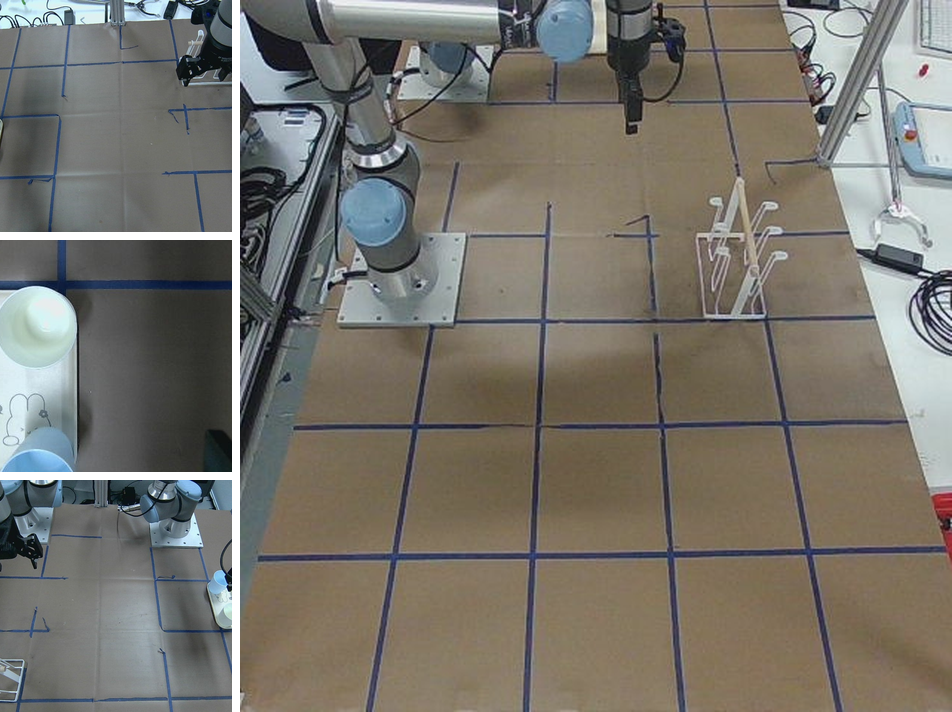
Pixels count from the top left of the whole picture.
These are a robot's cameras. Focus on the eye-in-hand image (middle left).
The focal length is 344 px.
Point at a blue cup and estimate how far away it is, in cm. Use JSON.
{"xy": [37, 468], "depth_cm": 40.7}
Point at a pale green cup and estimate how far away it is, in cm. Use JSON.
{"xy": [35, 326], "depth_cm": 40.1}
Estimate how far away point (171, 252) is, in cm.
38.9
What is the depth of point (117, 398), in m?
0.404
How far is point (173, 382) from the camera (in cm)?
39.9
